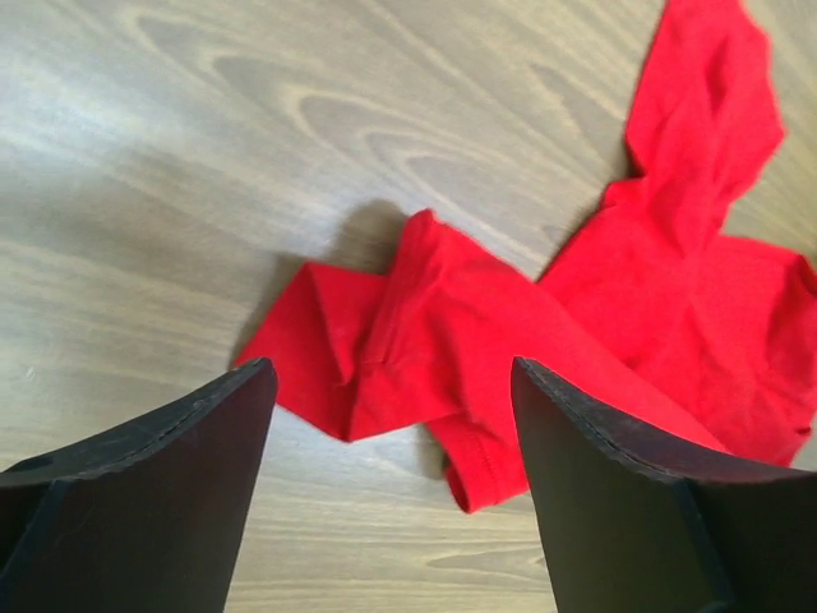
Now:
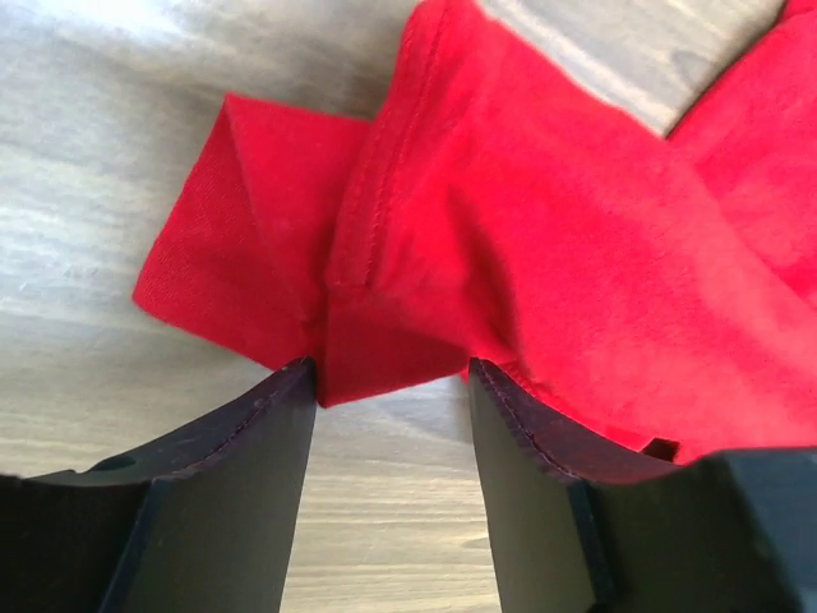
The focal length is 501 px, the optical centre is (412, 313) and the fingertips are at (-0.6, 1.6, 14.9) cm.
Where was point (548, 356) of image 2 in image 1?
[481, 405]
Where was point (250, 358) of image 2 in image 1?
[297, 411]
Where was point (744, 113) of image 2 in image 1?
[586, 260]
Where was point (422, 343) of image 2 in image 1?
[408, 398]
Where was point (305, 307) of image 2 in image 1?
[345, 377]
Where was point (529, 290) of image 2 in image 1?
[470, 366]
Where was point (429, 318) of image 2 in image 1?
[413, 383]
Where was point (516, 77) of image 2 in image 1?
[461, 257]
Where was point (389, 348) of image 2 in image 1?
[386, 402]
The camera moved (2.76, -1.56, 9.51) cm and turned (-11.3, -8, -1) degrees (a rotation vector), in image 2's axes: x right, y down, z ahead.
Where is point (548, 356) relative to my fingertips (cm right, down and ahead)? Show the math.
Match in image 1: (481, 405)
Lens distortion: small
With the camera's turn undone = (481, 405) rotated by (11.3, 8, 1) degrees = (552, 308)
Parallax in y = 308 - 356 = -48 px
Pixels from centre = 308 - 313 = -5 px
Depth = (focal length * move down - pixels from centre * move ahead) / parallax = (501 * (-1.56) - (-5) * 9.51) / (-48) = (-781.56 - (-47.55)) / (-48) = -734.01 / (-48) = 15.3 cm
Right of the camera = (x - centre x) * depth / focal length = (548 - 412) * 15.3 / 501 = 4.2 cm
Down from the camera = (y - centre y) * depth / focal length = (356 - 313) * 15.3 / 501 = 1.3 cm
Offset = (right, down, depth) - fingertips = (4.2, 1.3, 15.3) - (-0.6, 1.6, 14.9) = (4.8, -0.3, 0.4) cm
If I closed now, would that point be between the fingertips? maybe
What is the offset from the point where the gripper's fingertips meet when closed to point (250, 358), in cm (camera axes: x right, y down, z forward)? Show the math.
Match in image 1: (297, 411)
Lens distortion: small
With the camera's turn undone = (297, 411) rotated by (11.3, 8, 1) degrees = (370, 308)
Parallax in x = 370 - 250 = 120 px
Pixels from centre = 370 - 412 = -42 px
Depth = (focal length * move right - pixels from centre * move ahead) / parallax = (501 * 2.76 - (-42) * 9.51) / 120 = (1382.76 - (-399.42)) / 120 = 1782.18 / 120 = 14.9 cm
Right of the camera = (x - centre x) * depth / focal length = (250 - 412) * 14.9 / 501 = -4.8 cm
Down from the camera = (y - centre y) * depth / focal length = (358 - 313) * 14.9 / 501 = 1.3 cm
Offset = (right, down, depth) - fingertips = (-4.8, 1.3, 14.9) - (-0.6, 1.6, 14.9) = (-4.2, -0.3, 0.0) cm
If I closed now, would that point be between the fingertips? maybe
